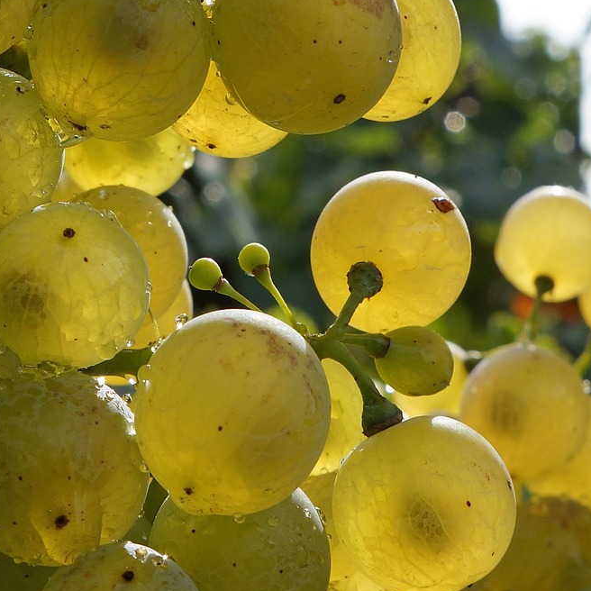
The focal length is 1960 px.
**Question:** Find the true width of the green grape at (231, 413). Give it in cm.
**Answer:** 1.5

**Question:** Find the distance between the green grape at (231, 413) and the camera. Give it in cm.
**Answer:** 14.0

